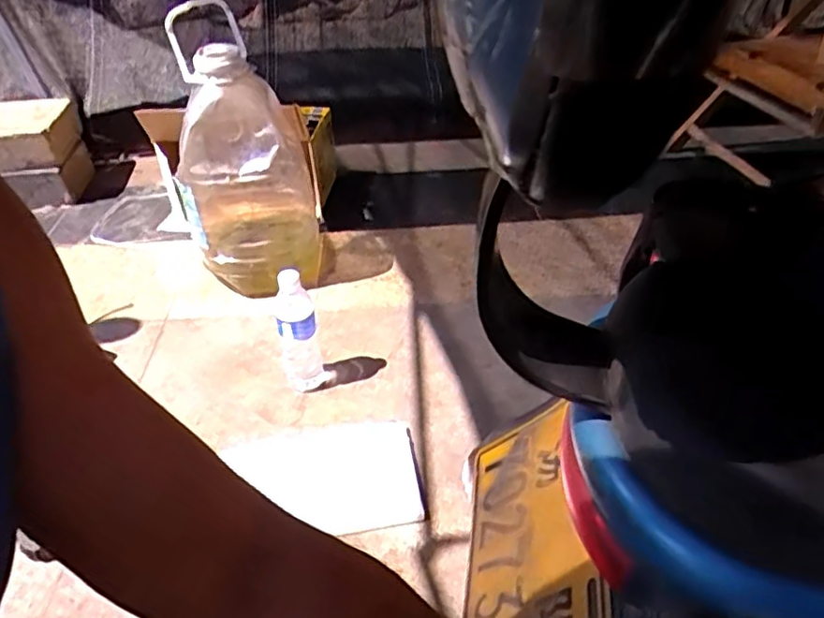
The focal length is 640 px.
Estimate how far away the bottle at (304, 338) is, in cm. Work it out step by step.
Endpoints: (280, 271), (313, 390)
True size ≈ 20.3 cm
Apparent size = √((313 - 280)² + (390 - 271)²) = 123 px
Depth = focal length × true size / apparent size = 640 × 20.3 / 123 = 105.6 cm
